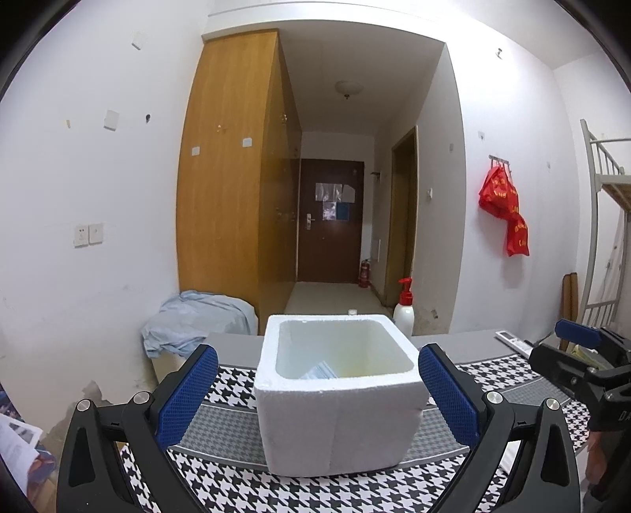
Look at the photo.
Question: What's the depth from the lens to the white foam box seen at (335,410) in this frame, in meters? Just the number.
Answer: 0.20

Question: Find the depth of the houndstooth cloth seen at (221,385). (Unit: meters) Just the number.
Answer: 0.41

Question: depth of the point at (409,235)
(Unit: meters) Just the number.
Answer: 2.43

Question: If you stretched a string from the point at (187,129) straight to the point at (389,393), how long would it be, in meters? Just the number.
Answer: 1.79

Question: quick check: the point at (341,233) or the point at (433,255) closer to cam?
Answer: point at (433,255)

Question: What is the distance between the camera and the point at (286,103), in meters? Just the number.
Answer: 1.87

